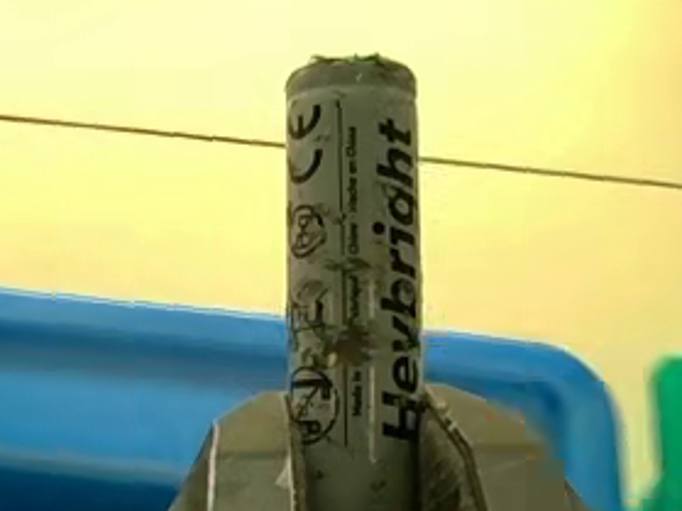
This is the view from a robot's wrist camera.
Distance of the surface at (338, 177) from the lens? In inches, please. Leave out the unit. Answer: 4.1
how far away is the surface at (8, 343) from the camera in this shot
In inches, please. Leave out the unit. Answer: 8.0
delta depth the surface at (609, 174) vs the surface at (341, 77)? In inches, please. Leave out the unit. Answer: 7.6
